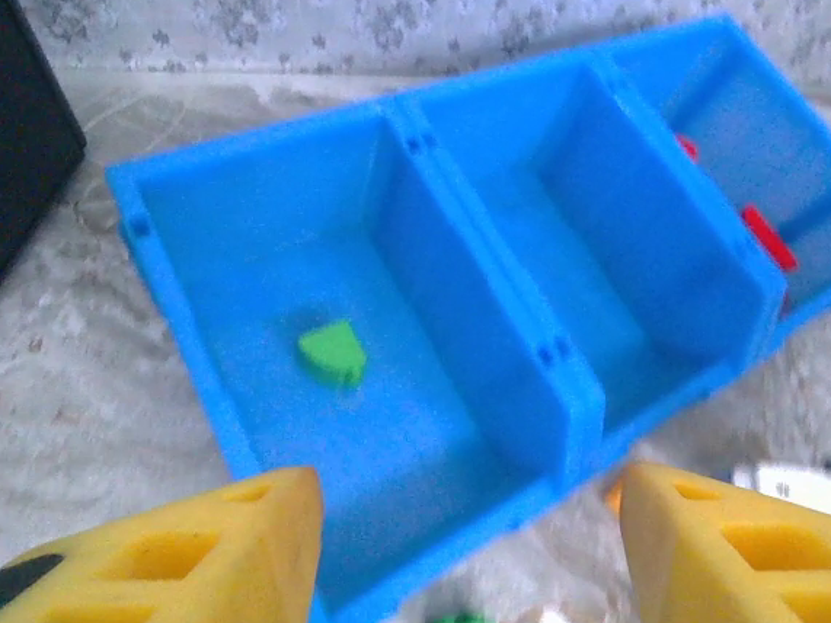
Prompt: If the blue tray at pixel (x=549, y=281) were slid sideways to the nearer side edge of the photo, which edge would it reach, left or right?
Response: right

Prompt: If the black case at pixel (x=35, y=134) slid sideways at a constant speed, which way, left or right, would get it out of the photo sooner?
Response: left

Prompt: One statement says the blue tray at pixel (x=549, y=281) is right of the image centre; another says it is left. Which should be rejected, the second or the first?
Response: the second

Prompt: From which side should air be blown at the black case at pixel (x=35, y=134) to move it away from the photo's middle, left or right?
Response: right

